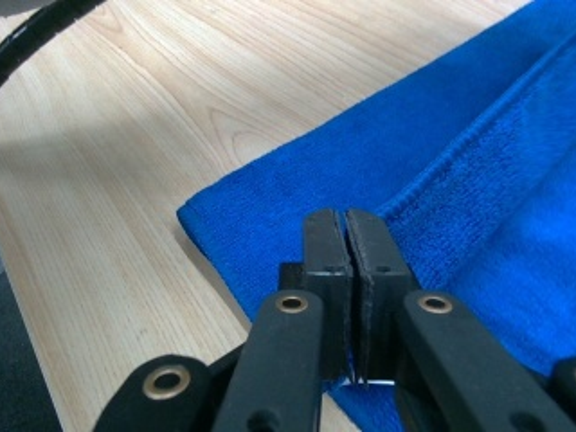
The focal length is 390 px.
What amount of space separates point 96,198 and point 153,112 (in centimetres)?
7.0

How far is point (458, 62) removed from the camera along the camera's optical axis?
0.240 meters

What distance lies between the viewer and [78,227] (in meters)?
0.192

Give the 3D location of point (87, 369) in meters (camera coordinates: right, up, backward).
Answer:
(-0.074, -0.057, -0.148)

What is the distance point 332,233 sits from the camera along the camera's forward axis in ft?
0.307

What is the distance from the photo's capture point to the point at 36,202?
0.673 ft

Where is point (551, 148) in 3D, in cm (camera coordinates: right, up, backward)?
(12.7, 3.3, -18.2)

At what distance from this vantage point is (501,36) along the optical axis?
0.251 m

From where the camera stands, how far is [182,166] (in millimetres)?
211

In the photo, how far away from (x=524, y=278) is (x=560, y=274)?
13 mm

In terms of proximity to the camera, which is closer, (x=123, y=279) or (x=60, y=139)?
(x=123, y=279)

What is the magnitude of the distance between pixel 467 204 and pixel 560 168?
6.0cm

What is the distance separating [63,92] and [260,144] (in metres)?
0.151

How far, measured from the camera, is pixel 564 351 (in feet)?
0.388

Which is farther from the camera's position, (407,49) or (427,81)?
(407,49)

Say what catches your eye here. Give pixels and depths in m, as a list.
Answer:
- towel [555,170]: 0.181 m

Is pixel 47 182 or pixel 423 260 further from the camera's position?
pixel 47 182

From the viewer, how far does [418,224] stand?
0.517ft
